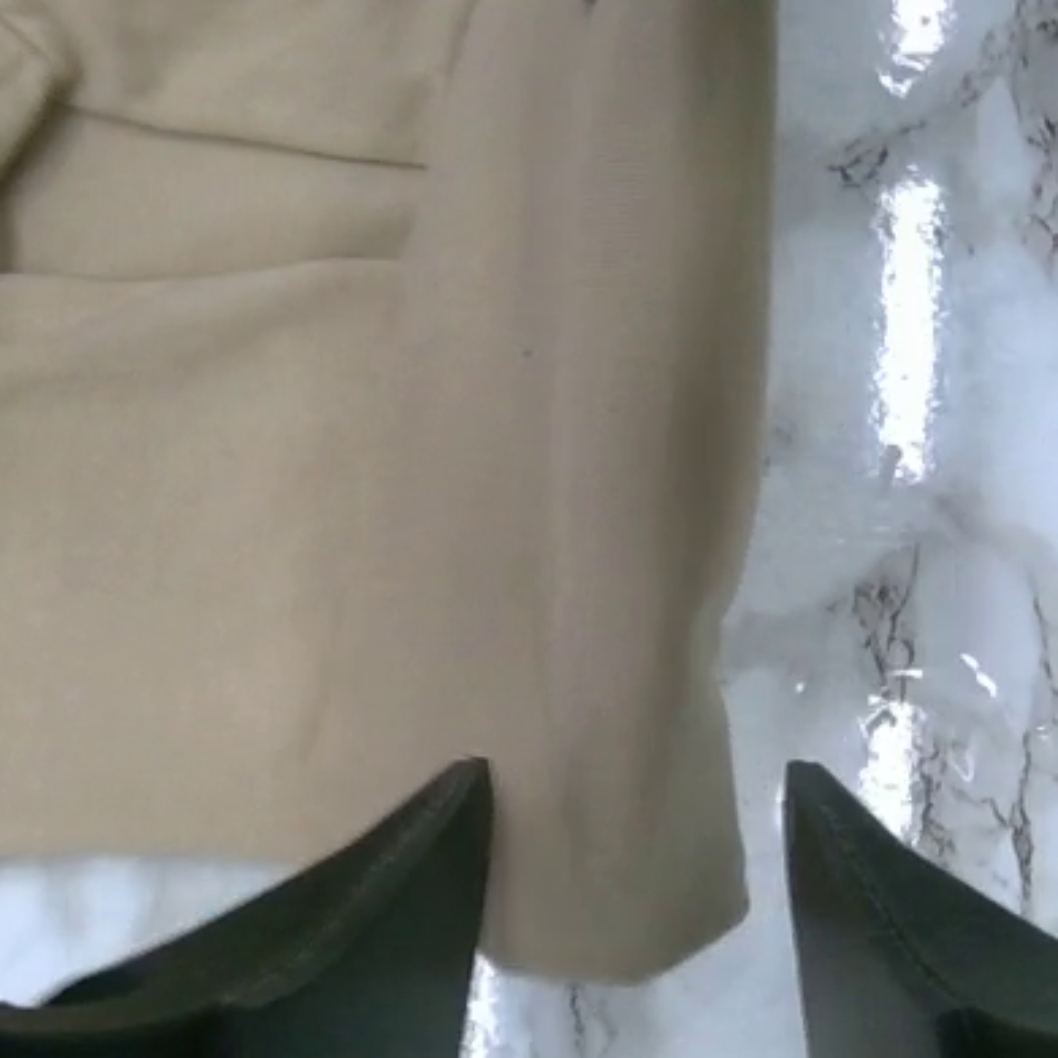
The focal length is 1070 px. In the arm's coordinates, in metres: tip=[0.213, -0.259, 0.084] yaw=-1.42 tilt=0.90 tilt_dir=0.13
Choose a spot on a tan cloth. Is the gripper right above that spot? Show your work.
Tan cloth: pixel (283, 348)
Where the gripper would land: (636, 780)
Gap right in the picture ≈ -0.069 m
Gap up in the picture ≈ 0.079 m
Picture right, in the arm's axes = (cos(yaw), sin(yaw)) = (cos(-1.42), sin(-1.42)) = (0.150, -0.989)
Picture up, in the arm's axes = (-sin(yaw), cos(yaw)) = (0.989, 0.150)
Move = gap right · picture right + gap up · picture up = -0.069 · (0.150, -0.989) + 0.079 · (0.989, 0.150) = (0.068, 0.080) m
New position = tip + move = (0.213, -0.259) + (0.068, 0.080) = (0.281, -0.179) m
Distance to move = √(0.068² + 0.080²) = 0.105 m
Lined up (within 0.02 m)? 0.105 ≥ 0.02, so no
